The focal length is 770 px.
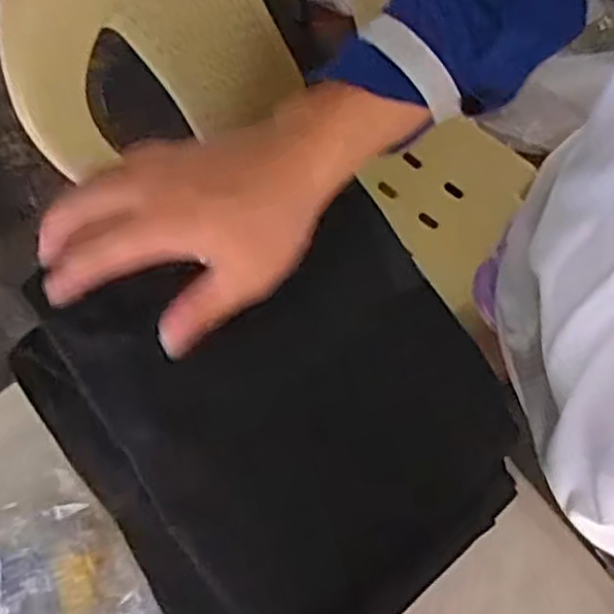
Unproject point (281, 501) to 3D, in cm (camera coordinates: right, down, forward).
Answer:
(-1.3, 11.5, 48.2)

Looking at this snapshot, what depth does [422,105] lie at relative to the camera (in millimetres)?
398

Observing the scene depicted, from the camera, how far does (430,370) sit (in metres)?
0.504

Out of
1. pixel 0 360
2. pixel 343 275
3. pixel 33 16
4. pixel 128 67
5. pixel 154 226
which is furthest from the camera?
pixel 0 360

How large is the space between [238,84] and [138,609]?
589 millimetres

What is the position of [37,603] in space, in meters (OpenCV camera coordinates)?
(-0.178, 0.196, 0.568)

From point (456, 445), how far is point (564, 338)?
10.7 centimetres

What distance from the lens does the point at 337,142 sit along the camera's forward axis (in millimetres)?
403

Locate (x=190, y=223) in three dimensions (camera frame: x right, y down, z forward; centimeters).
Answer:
(-5.9, -4.4, 40.3)

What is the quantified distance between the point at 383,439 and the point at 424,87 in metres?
0.224

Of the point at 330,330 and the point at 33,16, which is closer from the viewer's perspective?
the point at 330,330

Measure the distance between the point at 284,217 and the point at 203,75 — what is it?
524 millimetres

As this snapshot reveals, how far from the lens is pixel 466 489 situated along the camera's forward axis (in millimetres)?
489

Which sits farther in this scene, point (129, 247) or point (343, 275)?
point (343, 275)

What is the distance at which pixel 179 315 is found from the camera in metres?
0.436

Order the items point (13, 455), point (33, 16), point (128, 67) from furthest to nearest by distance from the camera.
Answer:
point (128, 67) > point (33, 16) > point (13, 455)

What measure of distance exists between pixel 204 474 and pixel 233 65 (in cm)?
56.3

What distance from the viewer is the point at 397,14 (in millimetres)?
395

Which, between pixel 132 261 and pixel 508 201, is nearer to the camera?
pixel 132 261

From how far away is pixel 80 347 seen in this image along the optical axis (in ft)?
1.618

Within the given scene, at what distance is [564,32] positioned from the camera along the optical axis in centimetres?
39.0

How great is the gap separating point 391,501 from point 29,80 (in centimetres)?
54.0

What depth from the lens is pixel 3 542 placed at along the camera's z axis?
1.887 feet
